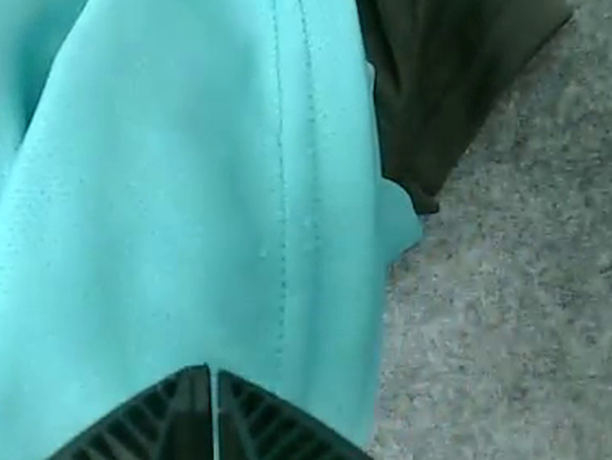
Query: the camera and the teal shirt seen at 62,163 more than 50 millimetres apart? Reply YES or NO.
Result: YES
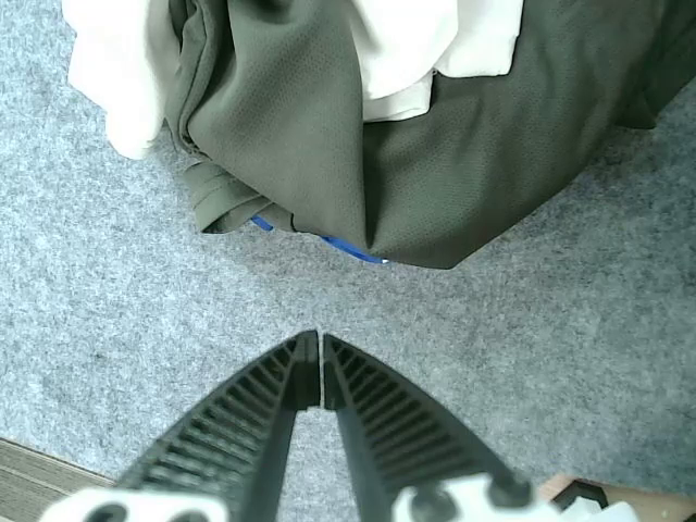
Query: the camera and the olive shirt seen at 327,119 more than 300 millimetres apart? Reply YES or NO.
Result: NO
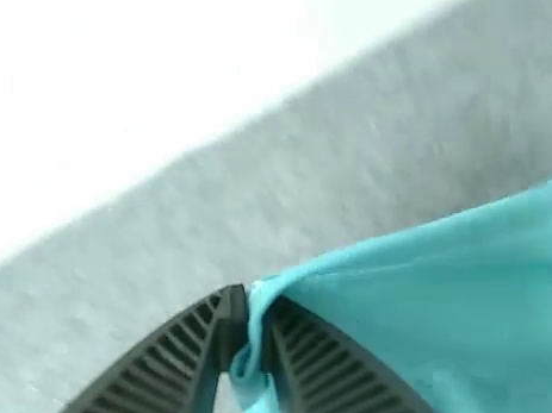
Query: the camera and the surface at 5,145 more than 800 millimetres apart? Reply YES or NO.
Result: NO
